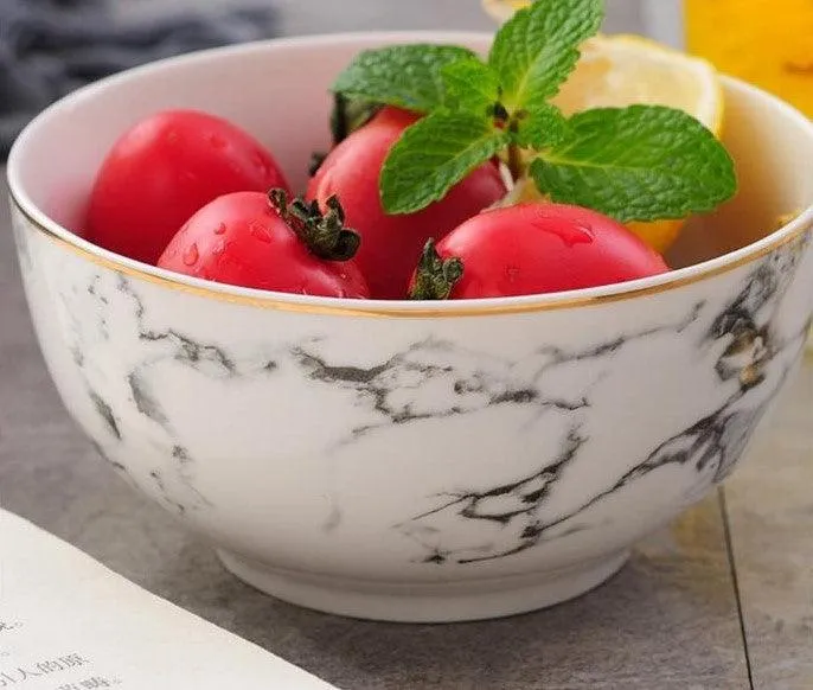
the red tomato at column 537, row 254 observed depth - 381 millimeters.
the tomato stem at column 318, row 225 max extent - 17 millimeters.
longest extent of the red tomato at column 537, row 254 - 36 millimeters.
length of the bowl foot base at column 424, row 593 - 64 millimeters.
